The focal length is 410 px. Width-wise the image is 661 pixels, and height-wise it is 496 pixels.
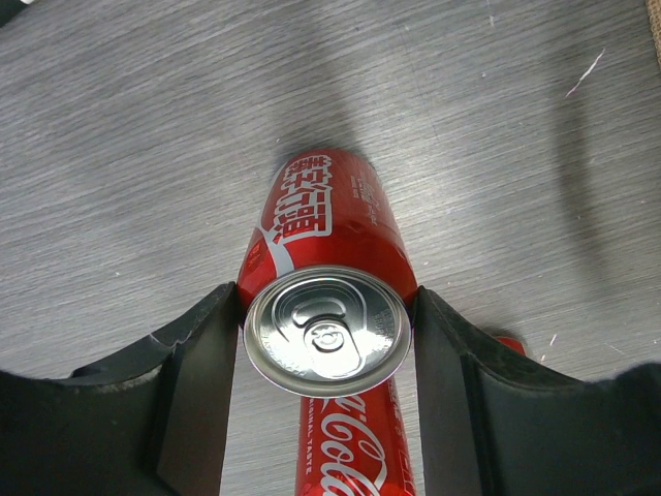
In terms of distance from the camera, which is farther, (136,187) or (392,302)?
(136,187)

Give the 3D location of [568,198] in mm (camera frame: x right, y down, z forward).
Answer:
(136, -29, 230)

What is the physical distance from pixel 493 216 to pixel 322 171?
11.7 cm

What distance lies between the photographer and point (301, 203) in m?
0.145

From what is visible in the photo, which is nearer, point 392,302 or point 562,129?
point 392,302

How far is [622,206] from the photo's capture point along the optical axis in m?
0.232

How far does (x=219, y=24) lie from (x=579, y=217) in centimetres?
22.1

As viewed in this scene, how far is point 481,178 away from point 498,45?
0.066 metres

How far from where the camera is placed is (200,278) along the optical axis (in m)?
0.253

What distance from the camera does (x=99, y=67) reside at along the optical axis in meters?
0.193

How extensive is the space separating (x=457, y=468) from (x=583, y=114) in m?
0.196

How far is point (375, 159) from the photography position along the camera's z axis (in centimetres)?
21.7

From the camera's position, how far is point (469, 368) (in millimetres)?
82

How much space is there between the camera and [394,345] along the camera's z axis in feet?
0.426

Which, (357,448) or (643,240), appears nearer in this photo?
(357,448)

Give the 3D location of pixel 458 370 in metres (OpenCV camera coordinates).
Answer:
(0.028, 0.026, 0.087)

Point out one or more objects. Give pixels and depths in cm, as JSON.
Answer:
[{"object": "red cola can", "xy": [328, 221], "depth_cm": 13.3}]

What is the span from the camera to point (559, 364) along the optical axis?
0.959 ft
